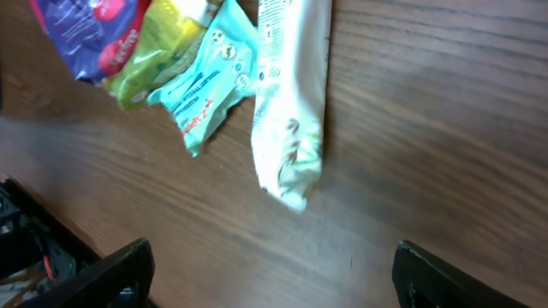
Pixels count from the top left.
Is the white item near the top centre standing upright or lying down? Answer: It is lying down on the wooden surface.
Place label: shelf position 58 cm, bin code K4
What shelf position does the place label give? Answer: 58 cm
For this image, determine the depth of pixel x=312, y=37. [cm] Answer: 19.2 cm
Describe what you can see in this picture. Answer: Several colourful items lie in a row near the top of a brown wood-grain surface: one purple and pink, one yellow-green, one light blue, and a longer white one with green at its end. Dark gripper fingers show at the bottom edge, and a dark object with a bit of red is at the lower left. Much of the wooden surface is empty.
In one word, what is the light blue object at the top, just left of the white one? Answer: Packet
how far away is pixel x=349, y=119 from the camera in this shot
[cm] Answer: 22.1 cm
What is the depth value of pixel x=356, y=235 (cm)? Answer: 23.8 cm
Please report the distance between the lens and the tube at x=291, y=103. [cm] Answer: 19.1 cm
